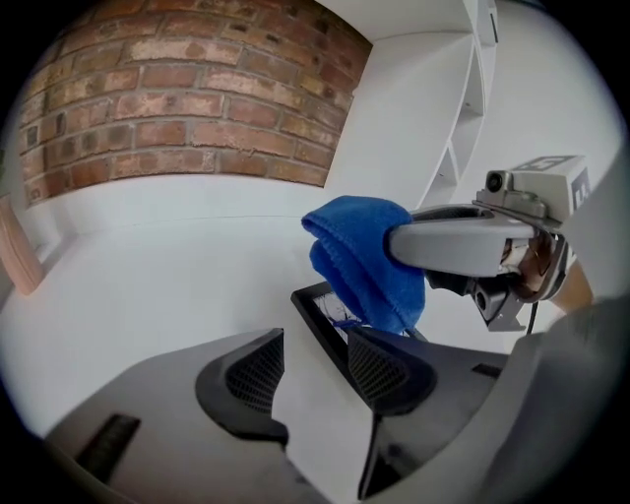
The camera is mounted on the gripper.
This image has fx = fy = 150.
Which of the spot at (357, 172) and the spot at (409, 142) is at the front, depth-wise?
the spot at (409, 142)
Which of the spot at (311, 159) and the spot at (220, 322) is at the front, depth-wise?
the spot at (220, 322)
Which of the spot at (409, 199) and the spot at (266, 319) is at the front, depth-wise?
the spot at (266, 319)
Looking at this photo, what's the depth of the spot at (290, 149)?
about 33.5 centimetres
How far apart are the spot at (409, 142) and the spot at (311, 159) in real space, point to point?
about 27.0 centimetres
